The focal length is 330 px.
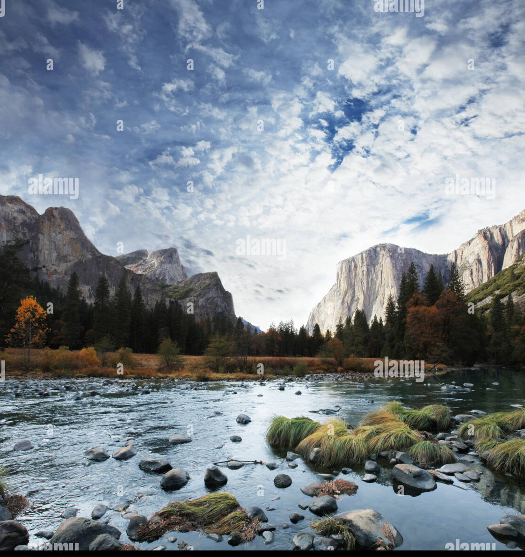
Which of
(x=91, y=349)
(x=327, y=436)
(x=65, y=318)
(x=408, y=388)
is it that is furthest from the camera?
(x=65, y=318)

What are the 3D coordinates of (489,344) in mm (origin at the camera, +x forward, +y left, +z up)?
(76802, -52124, -15267)

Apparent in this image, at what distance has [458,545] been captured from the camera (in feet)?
19.8

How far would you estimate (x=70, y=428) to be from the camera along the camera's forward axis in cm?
1464

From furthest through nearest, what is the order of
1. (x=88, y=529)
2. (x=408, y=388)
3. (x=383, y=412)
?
1. (x=408, y=388)
2. (x=383, y=412)
3. (x=88, y=529)

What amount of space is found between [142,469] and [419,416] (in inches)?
485

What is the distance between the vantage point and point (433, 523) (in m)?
6.76

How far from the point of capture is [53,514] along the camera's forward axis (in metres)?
6.91

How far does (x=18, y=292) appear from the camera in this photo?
138 feet

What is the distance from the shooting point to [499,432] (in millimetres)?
12837

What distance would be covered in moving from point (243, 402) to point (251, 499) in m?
16.7

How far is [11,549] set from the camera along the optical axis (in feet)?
18.0

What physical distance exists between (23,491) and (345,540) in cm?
753

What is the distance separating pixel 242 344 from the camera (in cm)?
6168

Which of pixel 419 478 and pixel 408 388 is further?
pixel 408 388

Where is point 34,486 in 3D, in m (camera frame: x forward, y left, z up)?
(8.41, 5.70, -5.20)

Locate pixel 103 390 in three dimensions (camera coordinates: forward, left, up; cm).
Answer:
(2945, 1404, -987)

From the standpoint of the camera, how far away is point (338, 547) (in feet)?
18.6

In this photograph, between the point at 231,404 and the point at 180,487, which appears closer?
the point at 180,487

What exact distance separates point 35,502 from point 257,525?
5063mm

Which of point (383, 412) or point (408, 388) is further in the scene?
point (408, 388)

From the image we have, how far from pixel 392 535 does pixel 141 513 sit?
16.2 ft
